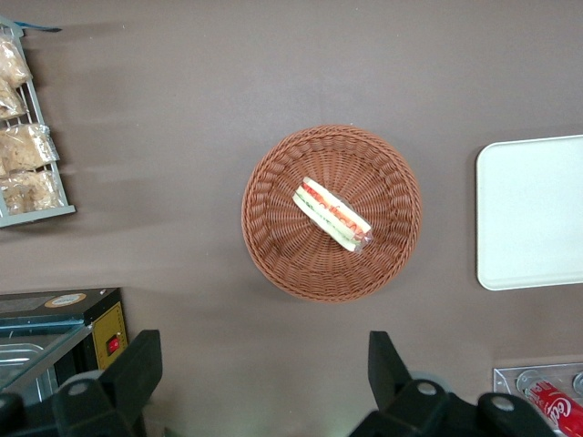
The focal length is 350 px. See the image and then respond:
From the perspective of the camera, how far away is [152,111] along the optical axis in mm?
605

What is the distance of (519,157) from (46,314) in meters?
0.82

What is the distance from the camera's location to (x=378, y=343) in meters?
0.13

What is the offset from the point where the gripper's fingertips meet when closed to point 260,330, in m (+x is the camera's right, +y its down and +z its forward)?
(-0.051, 0.150, 0.507)

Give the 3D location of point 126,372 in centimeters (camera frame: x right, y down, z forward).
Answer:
(-5.6, 5.0, 11.7)

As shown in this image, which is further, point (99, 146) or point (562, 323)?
point (562, 323)

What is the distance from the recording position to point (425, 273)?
0.65 meters

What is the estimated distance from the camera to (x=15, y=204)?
1.881 ft

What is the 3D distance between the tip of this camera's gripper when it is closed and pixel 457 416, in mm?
87

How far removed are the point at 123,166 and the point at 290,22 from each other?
0.38 metres

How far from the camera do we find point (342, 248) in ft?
2.06

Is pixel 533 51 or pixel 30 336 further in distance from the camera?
pixel 533 51

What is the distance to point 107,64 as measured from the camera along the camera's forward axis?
592 mm

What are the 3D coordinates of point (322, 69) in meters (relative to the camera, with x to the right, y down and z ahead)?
(0.048, -0.258, 0.590)

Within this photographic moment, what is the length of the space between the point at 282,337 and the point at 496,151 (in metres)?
0.51

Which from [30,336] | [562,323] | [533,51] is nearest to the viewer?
[30,336]

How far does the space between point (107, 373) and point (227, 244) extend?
1.745 ft

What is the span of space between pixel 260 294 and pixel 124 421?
57.7 cm

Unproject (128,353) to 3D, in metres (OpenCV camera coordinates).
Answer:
(-0.059, 0.047, 0.125)

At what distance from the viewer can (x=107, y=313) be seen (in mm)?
598

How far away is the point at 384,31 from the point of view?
57.9 centimetres

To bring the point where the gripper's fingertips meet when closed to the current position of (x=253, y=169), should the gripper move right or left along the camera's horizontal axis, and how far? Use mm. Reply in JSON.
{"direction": "left", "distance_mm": 59}

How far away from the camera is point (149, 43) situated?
586mm

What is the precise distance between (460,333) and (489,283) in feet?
0.36

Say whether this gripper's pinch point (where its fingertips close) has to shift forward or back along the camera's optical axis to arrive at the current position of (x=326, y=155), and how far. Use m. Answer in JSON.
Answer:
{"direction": "forward", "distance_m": 0.436}

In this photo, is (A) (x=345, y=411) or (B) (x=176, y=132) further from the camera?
(A) (x=345, y=411)

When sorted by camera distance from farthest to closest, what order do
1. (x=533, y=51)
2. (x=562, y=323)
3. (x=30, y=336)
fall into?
(x=562, y=323)
(x=533, y=51)
(x=30, y=336)
